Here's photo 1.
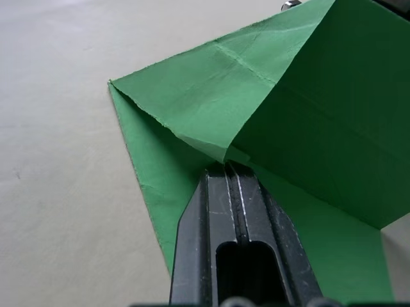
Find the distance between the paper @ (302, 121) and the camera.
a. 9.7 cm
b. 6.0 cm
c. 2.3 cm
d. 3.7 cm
a. 9.7 cm
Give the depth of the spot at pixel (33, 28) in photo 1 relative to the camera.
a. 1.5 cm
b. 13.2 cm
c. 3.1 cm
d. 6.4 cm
b. 13.2 cm
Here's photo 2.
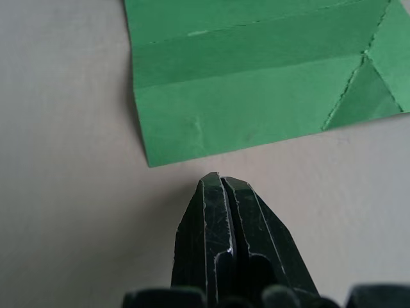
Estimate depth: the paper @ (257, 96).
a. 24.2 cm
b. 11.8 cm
b. 11.8 cm
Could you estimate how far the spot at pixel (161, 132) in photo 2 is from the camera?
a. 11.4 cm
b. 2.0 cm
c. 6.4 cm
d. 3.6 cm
a. 11.4 cm
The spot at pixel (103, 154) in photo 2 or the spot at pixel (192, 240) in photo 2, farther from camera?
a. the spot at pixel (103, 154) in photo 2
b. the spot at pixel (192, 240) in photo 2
a. the spot at pixel (103, 154) in photo 2
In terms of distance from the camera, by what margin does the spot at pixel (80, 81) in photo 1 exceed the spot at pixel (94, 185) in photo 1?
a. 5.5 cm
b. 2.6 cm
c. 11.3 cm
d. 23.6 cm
b. 2.6 cm
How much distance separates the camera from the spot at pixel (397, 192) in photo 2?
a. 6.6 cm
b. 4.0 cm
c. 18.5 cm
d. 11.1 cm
d. 11.1 cm
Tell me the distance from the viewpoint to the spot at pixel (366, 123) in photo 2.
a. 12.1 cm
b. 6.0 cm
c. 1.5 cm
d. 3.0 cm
a. 12.1 cm
